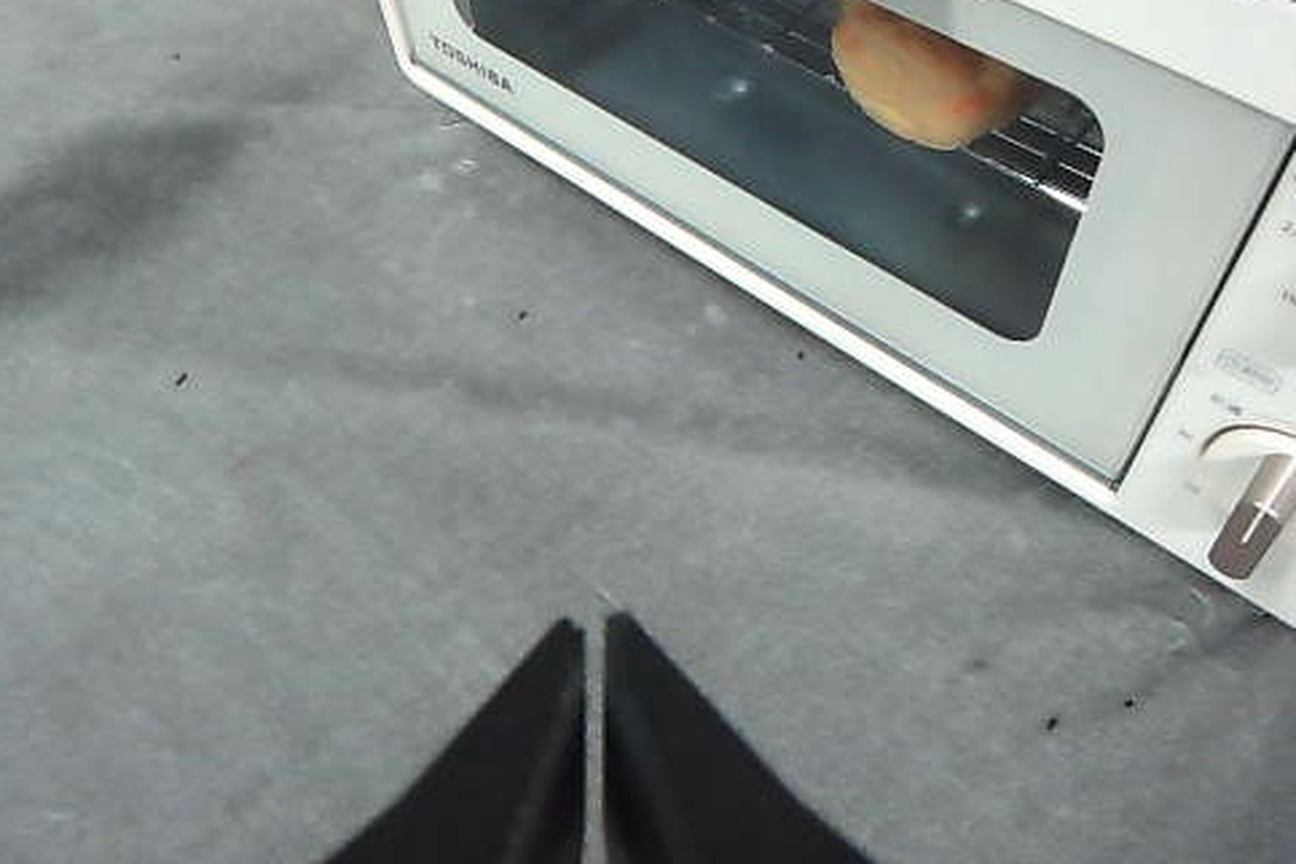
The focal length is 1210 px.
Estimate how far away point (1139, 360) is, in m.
0.296
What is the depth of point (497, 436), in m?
0.409
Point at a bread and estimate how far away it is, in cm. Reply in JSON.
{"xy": [919, 79], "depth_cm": 30.3}
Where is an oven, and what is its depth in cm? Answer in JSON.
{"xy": [1208, 73], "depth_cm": 22.9}
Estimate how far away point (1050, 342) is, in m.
0.317
